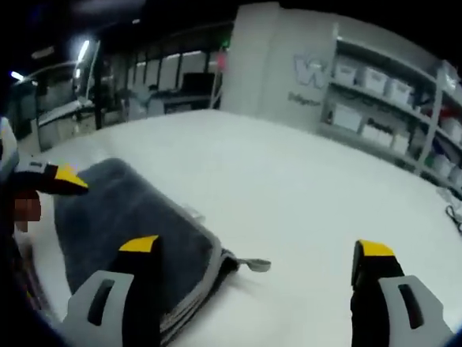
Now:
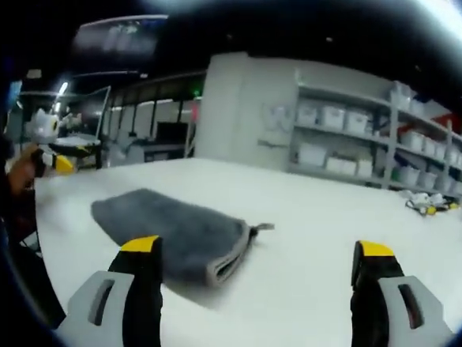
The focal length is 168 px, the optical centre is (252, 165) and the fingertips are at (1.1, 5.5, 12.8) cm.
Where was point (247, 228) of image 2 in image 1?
[219, 256]
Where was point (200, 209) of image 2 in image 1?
[158, 202]
